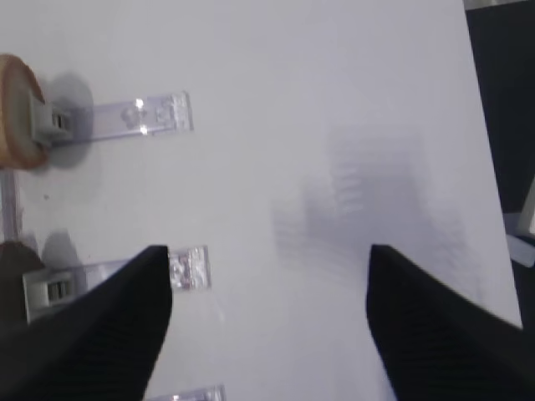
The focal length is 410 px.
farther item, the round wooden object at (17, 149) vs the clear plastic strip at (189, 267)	the clear plastic strip
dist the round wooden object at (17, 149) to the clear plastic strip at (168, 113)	124 mm
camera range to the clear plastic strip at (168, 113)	379 mm
